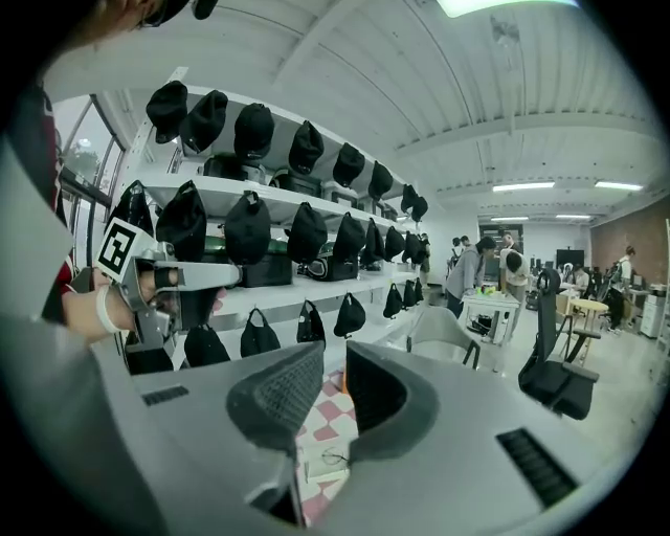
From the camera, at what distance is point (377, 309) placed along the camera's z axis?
1677 mm

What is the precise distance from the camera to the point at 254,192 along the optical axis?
490mm

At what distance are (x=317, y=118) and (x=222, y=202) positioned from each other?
5.838 ft

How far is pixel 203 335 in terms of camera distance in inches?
14.56

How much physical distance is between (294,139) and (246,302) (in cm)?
66.9

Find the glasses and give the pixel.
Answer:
(335, 455)

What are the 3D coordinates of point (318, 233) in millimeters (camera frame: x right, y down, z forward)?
(-60, -117, 576)

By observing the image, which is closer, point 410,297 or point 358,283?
point 358,283

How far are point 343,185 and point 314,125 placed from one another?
346 millimetres

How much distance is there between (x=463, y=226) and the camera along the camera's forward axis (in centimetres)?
331.1

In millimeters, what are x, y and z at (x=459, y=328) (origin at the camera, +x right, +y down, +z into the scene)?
(918, 464, 946)

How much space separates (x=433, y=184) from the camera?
2940 mm

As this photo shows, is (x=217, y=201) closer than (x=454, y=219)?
Yes

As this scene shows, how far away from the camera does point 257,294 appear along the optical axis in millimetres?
587

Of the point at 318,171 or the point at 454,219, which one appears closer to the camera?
the point at 318,171

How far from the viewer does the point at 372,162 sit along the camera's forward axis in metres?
0.909

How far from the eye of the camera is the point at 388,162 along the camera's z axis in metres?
2.353

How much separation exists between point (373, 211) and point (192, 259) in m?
1.073
